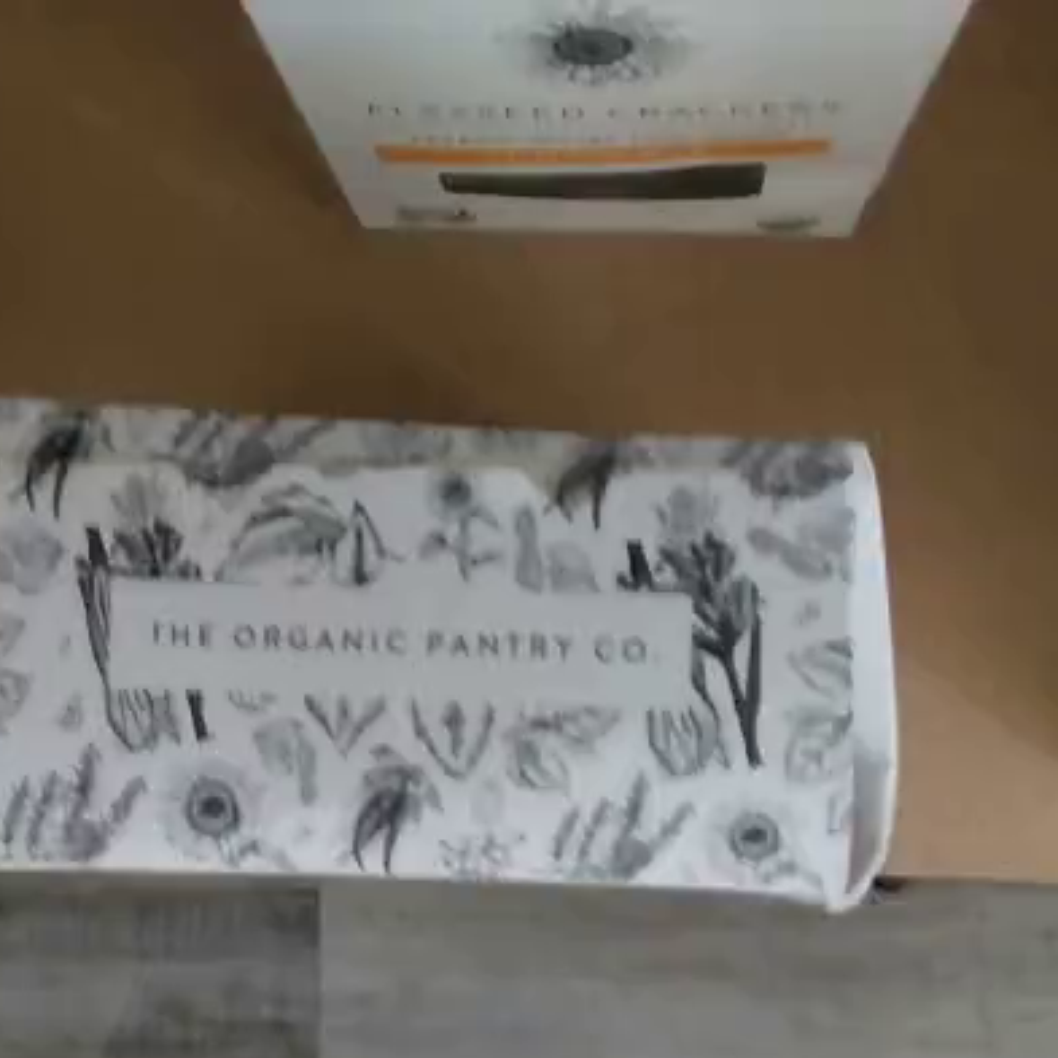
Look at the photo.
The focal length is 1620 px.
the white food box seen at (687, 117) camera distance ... 0.31 m
